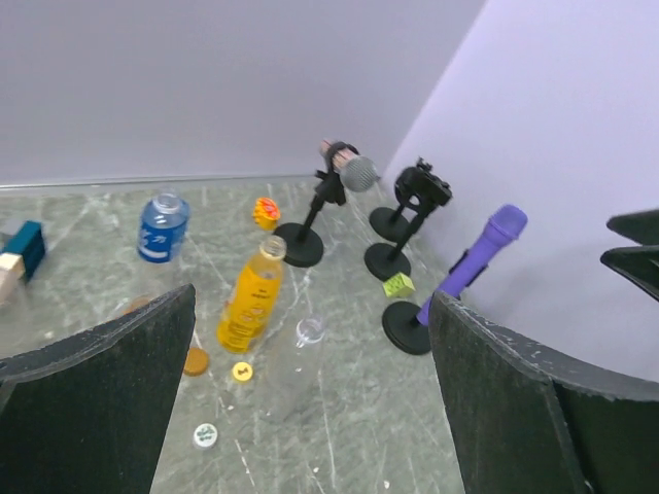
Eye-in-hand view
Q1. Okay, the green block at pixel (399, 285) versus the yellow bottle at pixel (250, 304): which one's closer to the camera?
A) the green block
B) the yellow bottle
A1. B)

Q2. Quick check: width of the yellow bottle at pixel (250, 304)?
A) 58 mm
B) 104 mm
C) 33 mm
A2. A)

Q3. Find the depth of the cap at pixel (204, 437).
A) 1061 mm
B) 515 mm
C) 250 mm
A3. B)

